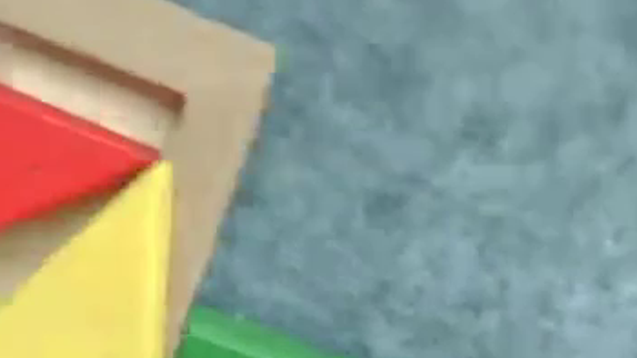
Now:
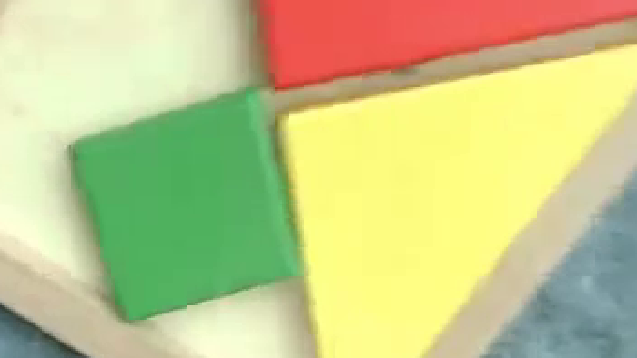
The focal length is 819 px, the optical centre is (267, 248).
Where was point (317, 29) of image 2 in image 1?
out of view
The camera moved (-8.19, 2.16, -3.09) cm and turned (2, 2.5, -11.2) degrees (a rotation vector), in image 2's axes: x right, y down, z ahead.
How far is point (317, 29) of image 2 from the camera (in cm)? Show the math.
Same point in image 1: out of view, so can't triangulate
Depth ≈ 13.7 cm
